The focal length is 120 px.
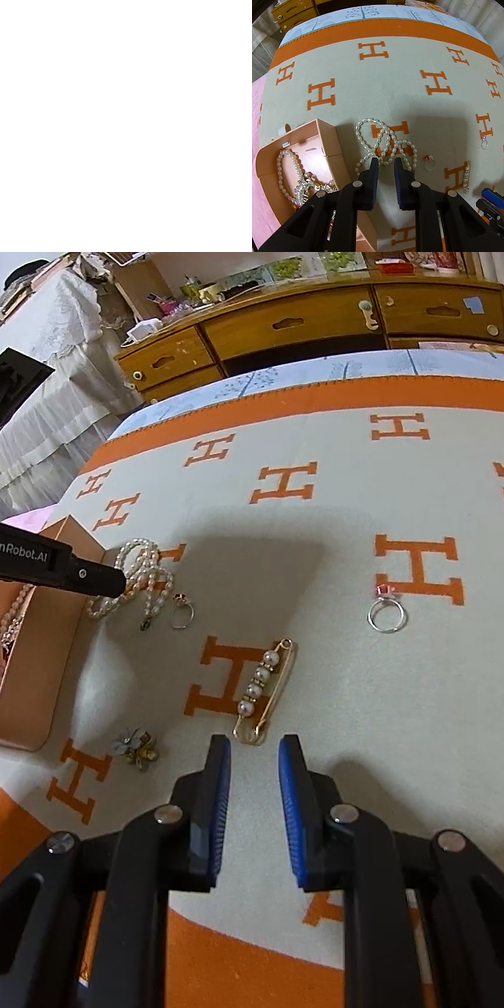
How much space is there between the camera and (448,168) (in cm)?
13.8

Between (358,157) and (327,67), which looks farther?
(327,67)

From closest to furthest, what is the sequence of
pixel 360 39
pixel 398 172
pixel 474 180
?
pixel 398 172 → pixel 474 180 → pixel 360 39

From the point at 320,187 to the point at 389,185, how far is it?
0.293 ft

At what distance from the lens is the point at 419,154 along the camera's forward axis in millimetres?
141

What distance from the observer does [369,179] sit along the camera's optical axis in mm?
87

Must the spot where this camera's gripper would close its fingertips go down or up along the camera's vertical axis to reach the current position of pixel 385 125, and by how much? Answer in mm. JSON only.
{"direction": "up", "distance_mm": 41}

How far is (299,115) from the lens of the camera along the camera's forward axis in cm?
14.9

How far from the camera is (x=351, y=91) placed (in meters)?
0.155

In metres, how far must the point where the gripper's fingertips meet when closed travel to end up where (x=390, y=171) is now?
0.019

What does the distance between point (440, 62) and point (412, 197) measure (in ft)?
0.680

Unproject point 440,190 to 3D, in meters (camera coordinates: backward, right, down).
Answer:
(-0.132, 0.087, 0.089)

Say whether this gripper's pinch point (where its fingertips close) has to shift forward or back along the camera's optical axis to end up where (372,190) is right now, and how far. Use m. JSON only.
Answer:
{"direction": "back", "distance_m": 0.055}

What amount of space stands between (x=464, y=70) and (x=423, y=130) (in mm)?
158

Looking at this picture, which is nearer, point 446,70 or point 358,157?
point 358,157

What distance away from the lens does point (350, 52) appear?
0.167 meters

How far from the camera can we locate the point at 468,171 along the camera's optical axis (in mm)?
134

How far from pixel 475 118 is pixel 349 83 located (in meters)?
0.208

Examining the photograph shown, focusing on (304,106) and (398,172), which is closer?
(398,172)

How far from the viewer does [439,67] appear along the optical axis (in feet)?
0.540

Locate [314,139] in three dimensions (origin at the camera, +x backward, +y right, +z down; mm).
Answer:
(-141, -84, 16)

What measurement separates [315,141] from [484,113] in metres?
0.281

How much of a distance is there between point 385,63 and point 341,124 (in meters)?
0.110

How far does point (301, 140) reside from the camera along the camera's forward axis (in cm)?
13.7

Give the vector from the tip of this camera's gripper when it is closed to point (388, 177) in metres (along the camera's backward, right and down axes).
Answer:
(-0.008, 0.006, 0.022)

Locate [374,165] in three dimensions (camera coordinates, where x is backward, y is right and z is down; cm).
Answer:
(-10.7, -0.3, 3.7)

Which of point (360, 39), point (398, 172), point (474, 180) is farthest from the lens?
point (360, 39)
